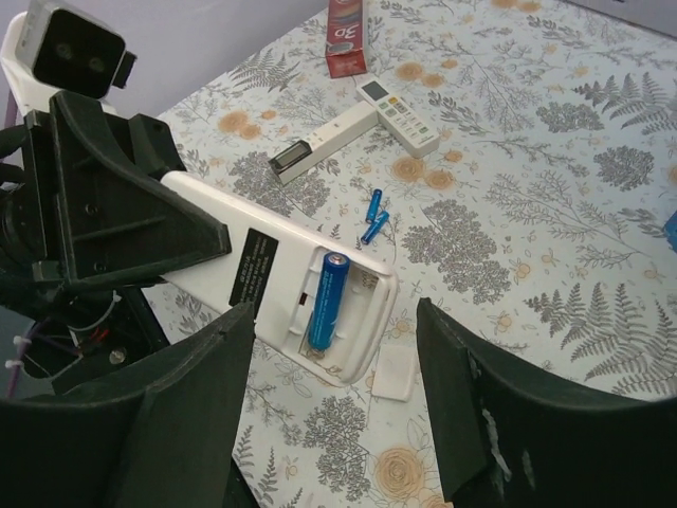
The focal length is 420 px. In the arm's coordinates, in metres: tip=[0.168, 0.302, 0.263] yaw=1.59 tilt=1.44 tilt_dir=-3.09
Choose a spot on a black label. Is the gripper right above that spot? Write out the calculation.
Black label: pixel (259, 251)
Where the gripper would land: (345, 332)
Offset right in the image ≈ -0.034 m
Offset up in the image ≈ 0.034 m
Image right, in the arm's axes = (cos(yaw), sin(yaw)) = (cos(1.59), sin(1.59)) = (-0.019, 1.000)
Image up, in the arm's axes = (-sin(yaw), cos(yaw)) = (-1.000, -0.019)
Move = offset right × image right + offset up × image up = -0.034 × (-0.019, 1.000) + 0.034 × (-1.000, -0.019) = (-0.033, -0.035) m
Target = tip + move = (0.168, 0.302) + (-0.033, -0.035) = (0.135, 0.267) m
Length of the move = √((-0.033)² + (-0.035)²) = 0.048 m
Lined up (within 0.02 m)? 0.048 ≥ 0.02, so no
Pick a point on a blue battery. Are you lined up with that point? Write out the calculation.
Blue battery: pixel (334, 264)
Where the gripper would land: (345, 332)
Offset right in the image ≈ 0.001 m
Offset up in the image ≈ 0.017 m
Image right, in the arm's axes = (cos(yaw), sin(yaw)) = (cos(1.59), sin(1.59)) = (-0.019, 1.000)
Image up, in the arm's axes = (-sin(yaw), cos(yaw)) = (-1.000, -0.019)
Move = offset right × image right + offset up × image up = 0.001 × (-0.019, 1.000) + 0.017 × (-1.000, -0.019) = (-0.017, 0.001) m
Target = tip + move = (0.168, 0.302) + (-0.017, 0.001) = (0.151, 0.303) m
Length of the move = √((-0.017)² + 0.001²) = 0.017 m
Lined up (within 0.02 m)? 0.017 < 0.02, so yes
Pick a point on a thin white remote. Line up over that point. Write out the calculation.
Thin white remote: pixel (417, 137)
Where the gripper would land: (345, 332)
Offset right in the image ≈ 0.047 m
Offset up in the image ≈ 0.324 m
Image right, in the arm's axes = (cos(yaw), sin(yaw)) = (cos(1.59), sin(1.59)) = (-0.019, 1.000)
Image up, in the arm's axes = (-sin(yaw), cos(yaw)) = (-1.000, -0.019)
Move = offset right × image right + offset up × image up = 0.047 × (-0.019, 1.000) + 0.324 × (-1.000, -0.019) = (-0.325, 0.041) m
Target = tip + move = (0.168, 0.302) + (-0.325, 0.041) = (-0.157, 0.343) m
Length of the move = √((-0.325)² + 0.041²) = 0.328 m
Lined up to begin with (within 0.02 m)? 0.328 ≥ 0.02, so no
